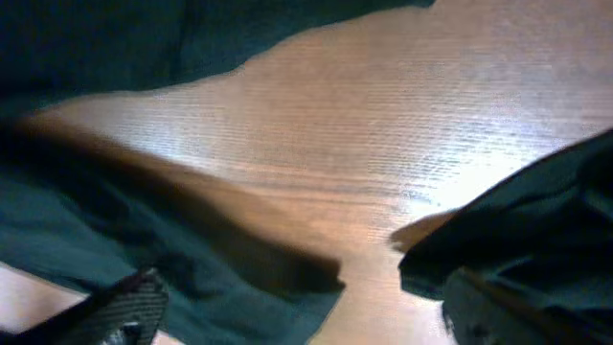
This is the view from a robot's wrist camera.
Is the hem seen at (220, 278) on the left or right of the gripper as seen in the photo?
For the hem seen at (220, 278), it's left.
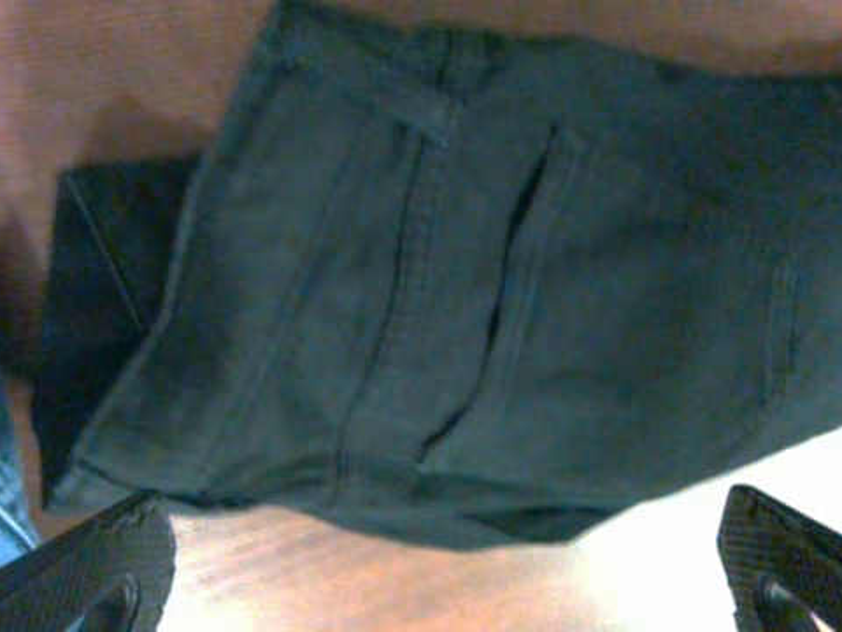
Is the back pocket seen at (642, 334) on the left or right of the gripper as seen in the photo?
For the back pocket seen at (642, 334), it's right.
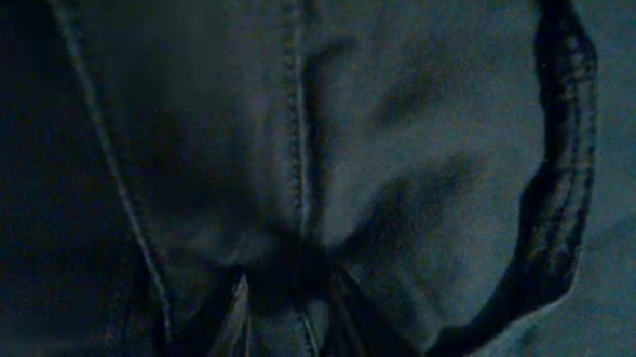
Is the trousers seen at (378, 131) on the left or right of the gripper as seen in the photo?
For the trousers seen at (378, 131), it's right.
